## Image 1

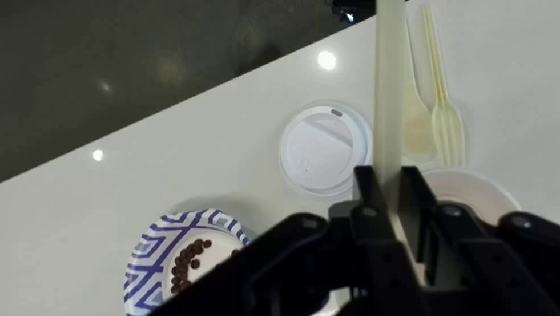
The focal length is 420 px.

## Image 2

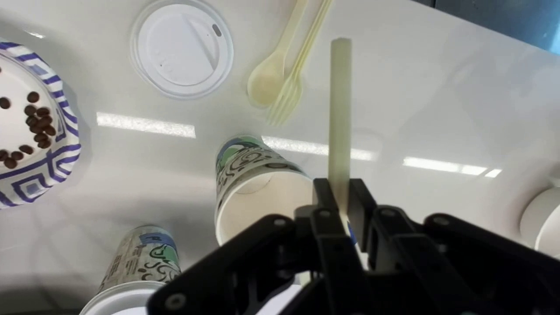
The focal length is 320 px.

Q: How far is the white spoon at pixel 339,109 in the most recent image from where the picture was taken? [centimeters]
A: 15.9
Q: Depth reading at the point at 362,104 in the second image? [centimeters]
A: 37.9
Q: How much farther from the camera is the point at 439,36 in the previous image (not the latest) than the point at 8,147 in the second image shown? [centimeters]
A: 7.7
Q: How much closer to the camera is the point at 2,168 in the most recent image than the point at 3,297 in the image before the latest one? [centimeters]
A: 23.1
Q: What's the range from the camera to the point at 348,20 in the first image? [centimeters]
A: 128.3
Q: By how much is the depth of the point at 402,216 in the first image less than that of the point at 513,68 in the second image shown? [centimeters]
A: 26.4
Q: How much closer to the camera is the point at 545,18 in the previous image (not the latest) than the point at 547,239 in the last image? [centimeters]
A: 24.1
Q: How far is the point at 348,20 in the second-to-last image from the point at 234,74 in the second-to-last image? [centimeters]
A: 41.7
